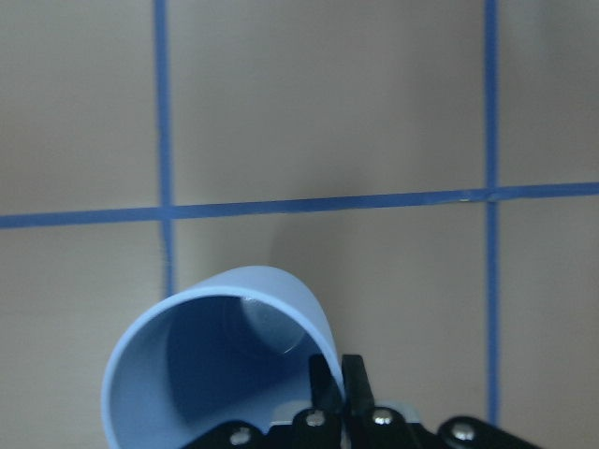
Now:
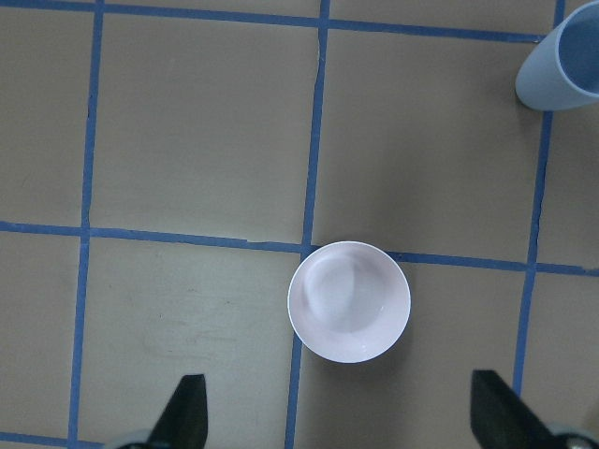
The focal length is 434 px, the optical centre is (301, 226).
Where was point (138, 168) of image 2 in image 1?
out of view
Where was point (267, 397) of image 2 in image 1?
out of view
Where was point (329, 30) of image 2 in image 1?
[176, 220]
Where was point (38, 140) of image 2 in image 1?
out of view
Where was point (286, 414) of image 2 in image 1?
out of view
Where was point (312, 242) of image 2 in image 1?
out of view
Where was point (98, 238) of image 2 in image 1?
out of view
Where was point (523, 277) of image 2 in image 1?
out of view
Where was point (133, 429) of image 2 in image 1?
out of view
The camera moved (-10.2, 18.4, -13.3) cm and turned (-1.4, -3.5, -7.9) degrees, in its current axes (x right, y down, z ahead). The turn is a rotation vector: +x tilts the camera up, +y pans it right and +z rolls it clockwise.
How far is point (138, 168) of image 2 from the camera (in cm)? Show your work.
In image 1: out of view, so can't triangulate
Estimated depth ≈ 47.2 cm
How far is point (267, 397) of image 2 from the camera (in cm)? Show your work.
In image 1: out of view, so can't triangulate
Estimated depth ≈ 47.8 cm
